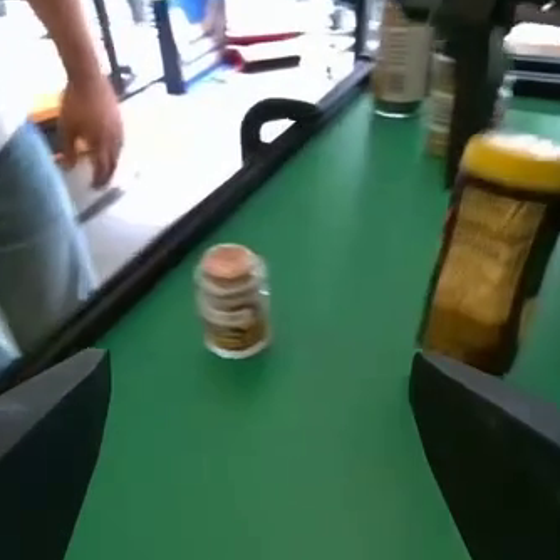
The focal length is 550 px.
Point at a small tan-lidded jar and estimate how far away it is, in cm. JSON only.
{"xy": [232, 274], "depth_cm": 29.2}
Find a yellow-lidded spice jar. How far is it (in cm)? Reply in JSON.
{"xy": [522, 171], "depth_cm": 22.2}
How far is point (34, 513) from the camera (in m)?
0.072
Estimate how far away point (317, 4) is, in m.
3.370
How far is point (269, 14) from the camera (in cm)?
340.4
